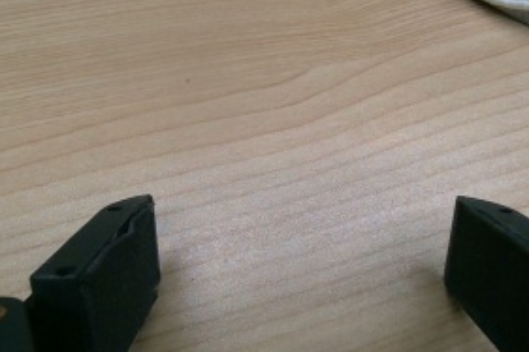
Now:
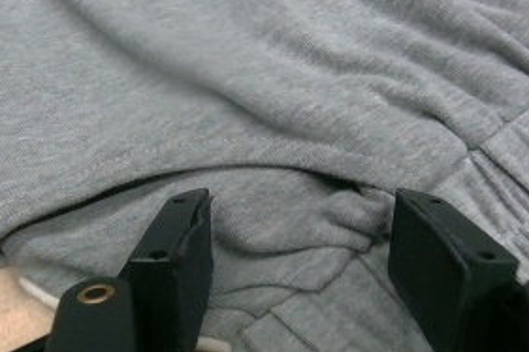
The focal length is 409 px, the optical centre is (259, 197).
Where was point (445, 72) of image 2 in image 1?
out of view
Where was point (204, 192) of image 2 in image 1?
on the gripper
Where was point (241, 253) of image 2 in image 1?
moved
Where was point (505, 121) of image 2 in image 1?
out of view
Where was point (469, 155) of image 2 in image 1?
out of view
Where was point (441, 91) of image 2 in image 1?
out of view
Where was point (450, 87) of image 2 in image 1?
out of view
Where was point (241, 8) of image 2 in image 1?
out of view
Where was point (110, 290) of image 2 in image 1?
on the gripper
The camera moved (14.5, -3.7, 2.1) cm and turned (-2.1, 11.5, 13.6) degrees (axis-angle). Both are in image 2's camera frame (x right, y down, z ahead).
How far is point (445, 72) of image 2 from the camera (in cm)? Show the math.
Same point in image 1: out of view, so can't triangulate
Depth by eye ≈ 13.3 cm
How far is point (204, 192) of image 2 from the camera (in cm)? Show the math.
Same point in image 1: it moves with the camera, so can't triangulate
Depth by eye ≈ 9.2 cm
